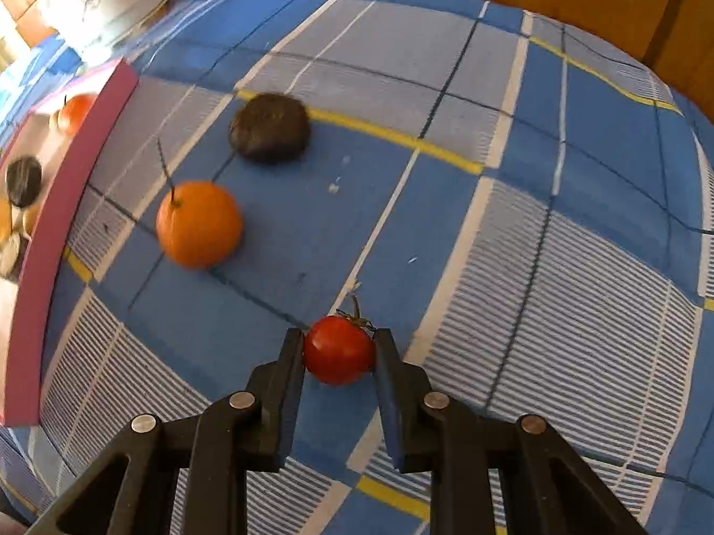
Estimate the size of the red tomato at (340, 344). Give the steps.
Physical size ≈ 2.6 cm
Endpoints: (321, 318), (363, 376)
Size in the image = √((363 − 321)² + (376 − 318)²) = 72 px
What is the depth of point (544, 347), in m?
0.118
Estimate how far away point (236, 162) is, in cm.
17.5
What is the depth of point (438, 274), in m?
0.137
